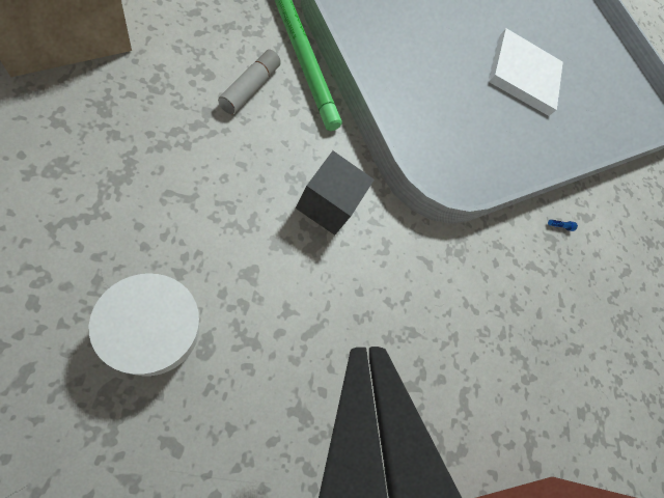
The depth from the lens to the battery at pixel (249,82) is 0.202 m.
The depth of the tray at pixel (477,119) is 0.254 m.
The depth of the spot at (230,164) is 0.195 m.
